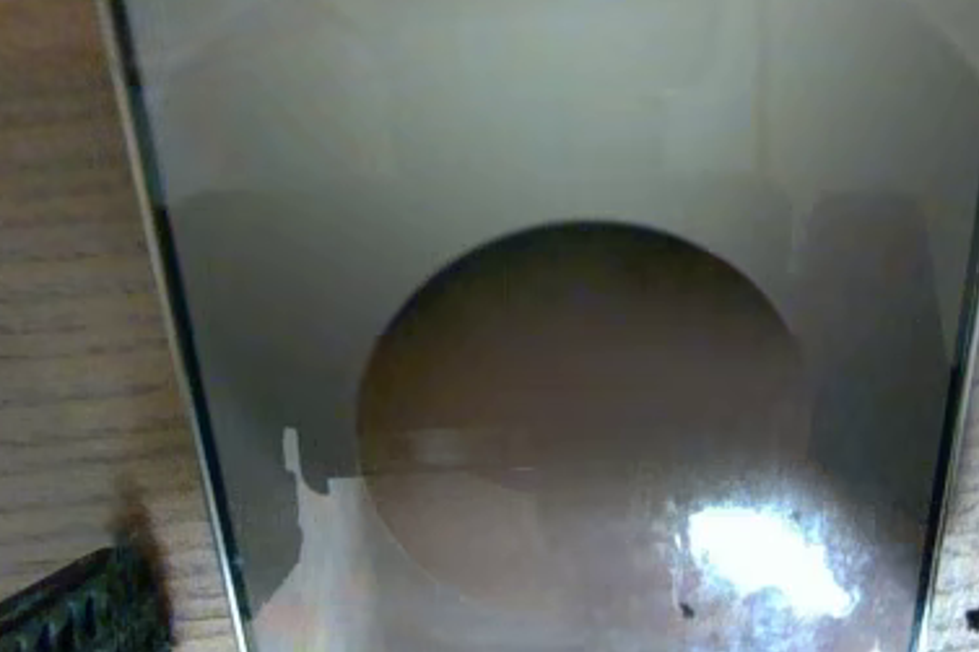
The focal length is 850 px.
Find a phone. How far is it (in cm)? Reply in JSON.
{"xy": [570, 118], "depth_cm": 7.5}
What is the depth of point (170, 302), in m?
0.078
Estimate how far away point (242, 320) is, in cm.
7.9
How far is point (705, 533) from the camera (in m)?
0.093
